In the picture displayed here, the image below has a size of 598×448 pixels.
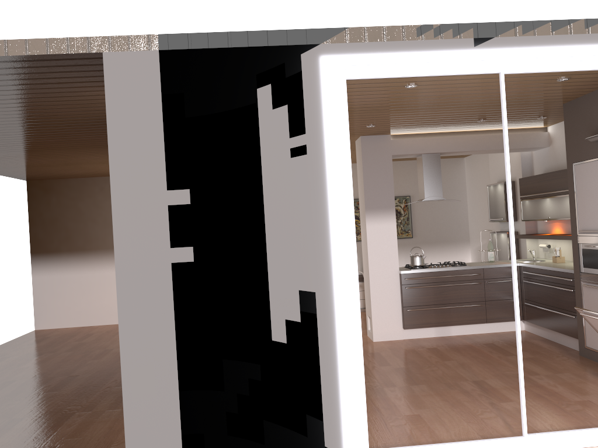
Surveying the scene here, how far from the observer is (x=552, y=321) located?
240 inches

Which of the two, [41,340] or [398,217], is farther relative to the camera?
[398,217]

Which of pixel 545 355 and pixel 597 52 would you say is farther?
pixel 545 355

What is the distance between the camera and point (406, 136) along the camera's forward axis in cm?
686

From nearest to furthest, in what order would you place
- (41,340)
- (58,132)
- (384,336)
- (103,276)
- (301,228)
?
(301,228), (58,132), (384,336), (41,340), (103,276)

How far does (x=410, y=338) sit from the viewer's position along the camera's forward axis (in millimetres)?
6793

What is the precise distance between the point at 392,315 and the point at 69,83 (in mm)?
4729

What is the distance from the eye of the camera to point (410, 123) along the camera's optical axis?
616cm

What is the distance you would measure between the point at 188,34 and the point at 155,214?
3.75 ft

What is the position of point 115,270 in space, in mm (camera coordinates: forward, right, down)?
(3187, -1127, 289)

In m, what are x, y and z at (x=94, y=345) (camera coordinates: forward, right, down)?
(7.67, -3.03, 1.79)

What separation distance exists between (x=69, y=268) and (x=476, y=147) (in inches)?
284

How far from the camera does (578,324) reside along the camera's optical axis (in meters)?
5.53

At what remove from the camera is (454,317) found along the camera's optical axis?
6755mm

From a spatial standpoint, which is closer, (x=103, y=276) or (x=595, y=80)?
(x=595, y=80)

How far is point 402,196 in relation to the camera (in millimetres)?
9779

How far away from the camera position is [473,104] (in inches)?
208

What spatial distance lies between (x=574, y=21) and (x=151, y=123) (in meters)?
2.82

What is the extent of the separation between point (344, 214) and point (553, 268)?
3839 mm

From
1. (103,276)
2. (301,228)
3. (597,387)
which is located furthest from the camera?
(103,276)

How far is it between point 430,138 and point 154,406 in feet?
16.5

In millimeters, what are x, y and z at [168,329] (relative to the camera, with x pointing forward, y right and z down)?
(3203, -807, 652)

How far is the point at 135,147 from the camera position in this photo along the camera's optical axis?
3.21 metres
